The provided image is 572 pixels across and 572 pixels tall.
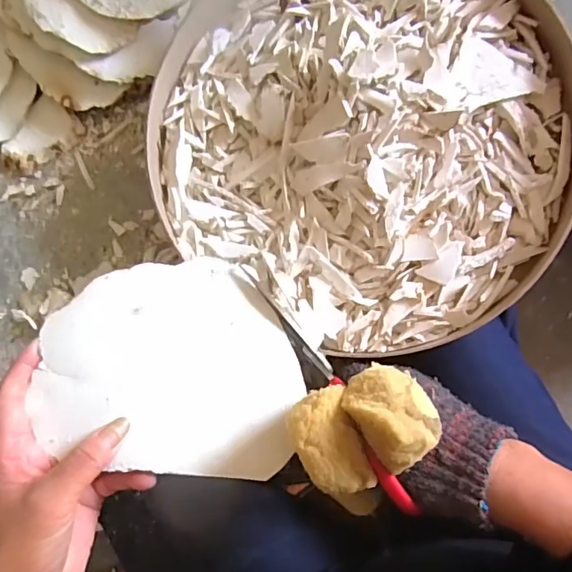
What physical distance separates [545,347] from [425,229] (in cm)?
63.5

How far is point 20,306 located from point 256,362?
23.4cm

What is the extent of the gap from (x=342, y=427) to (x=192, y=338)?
0.372 feet

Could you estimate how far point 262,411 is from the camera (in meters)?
0.319

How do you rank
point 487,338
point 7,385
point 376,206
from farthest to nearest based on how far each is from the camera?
point 487,338
point 376,206
point 7,385

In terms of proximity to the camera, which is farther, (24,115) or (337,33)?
(24,115)

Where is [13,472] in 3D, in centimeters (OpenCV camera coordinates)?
(-15.8, 10.9, 29.6)

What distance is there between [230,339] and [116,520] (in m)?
0.232

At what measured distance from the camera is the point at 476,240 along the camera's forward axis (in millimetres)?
364

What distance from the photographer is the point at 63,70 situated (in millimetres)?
421

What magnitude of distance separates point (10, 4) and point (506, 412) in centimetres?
49.0

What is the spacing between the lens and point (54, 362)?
12.91 inches

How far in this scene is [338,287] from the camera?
37.4 centimetres

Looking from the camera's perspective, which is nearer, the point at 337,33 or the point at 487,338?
the point at 337,33

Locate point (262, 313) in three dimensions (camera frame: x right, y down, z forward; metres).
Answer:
(-0.015, 0.019, 0.335)

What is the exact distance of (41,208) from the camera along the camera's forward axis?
17.53 inches

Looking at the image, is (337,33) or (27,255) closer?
(337,33)

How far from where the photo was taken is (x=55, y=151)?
0.443 metres

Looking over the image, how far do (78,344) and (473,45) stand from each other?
332 millimetres

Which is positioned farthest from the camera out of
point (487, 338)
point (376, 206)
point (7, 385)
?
point (487, 338)

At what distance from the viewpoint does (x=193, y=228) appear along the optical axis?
1.259 ft

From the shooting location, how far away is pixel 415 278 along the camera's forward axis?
1.200 ft

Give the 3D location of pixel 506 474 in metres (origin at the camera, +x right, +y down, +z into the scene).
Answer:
(0.122, 0.104, 0.269)
